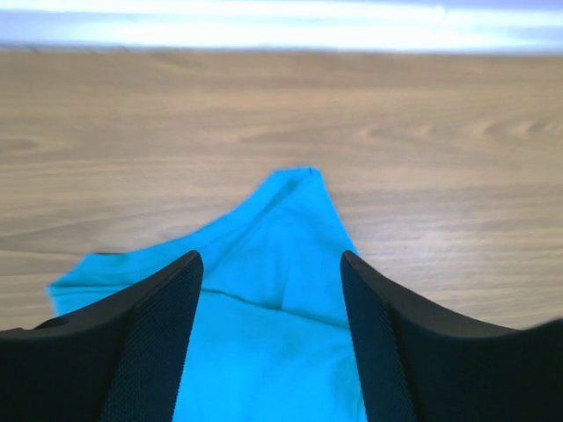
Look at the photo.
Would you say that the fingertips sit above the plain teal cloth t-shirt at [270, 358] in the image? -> yes
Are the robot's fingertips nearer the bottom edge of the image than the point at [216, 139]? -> yes
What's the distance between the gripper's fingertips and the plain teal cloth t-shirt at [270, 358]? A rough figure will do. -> 132 millimeters
